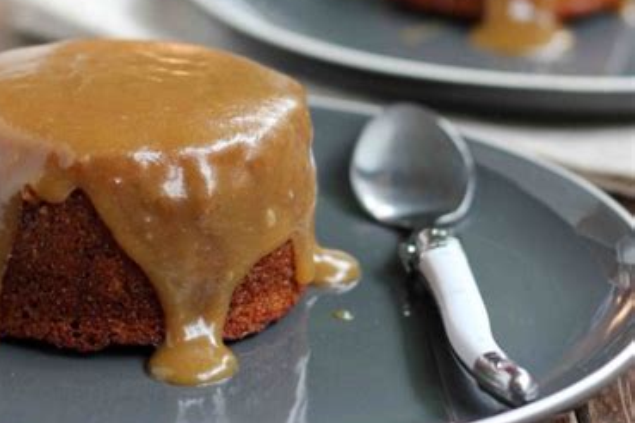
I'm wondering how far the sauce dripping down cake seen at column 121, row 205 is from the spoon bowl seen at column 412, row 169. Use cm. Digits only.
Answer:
9.4
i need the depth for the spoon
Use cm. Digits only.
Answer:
64.3
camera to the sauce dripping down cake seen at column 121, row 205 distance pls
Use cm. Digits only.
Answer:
58.0
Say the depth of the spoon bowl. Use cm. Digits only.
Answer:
65.3
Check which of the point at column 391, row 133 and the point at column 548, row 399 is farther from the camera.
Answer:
point at column 391, row 133
